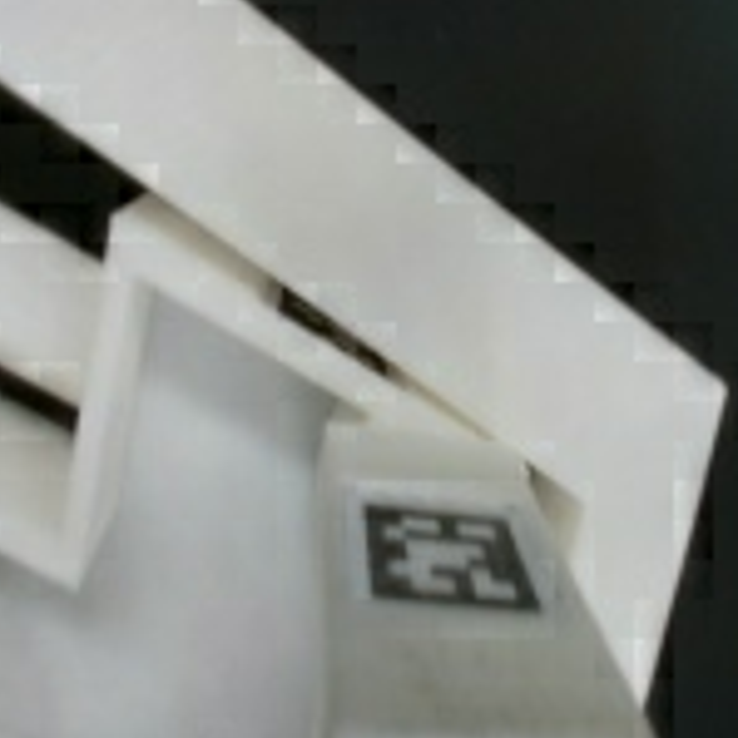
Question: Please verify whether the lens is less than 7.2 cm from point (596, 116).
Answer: No.

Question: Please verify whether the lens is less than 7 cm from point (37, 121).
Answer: No.

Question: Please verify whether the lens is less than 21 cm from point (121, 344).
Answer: Yes.

